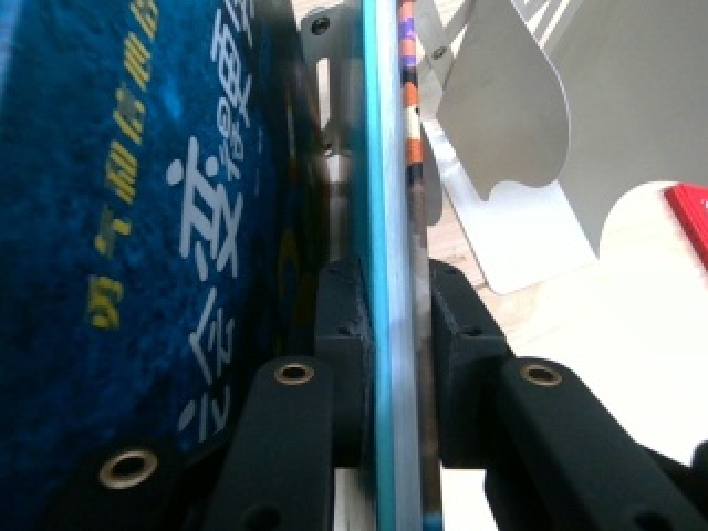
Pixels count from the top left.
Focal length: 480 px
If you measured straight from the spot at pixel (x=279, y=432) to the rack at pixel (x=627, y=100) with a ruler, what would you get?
296 millimeters
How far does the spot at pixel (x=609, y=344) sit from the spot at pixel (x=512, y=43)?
218 millimeters
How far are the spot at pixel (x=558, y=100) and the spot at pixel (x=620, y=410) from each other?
219 millimeters
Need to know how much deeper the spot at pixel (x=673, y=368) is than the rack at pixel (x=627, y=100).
58 millimeters
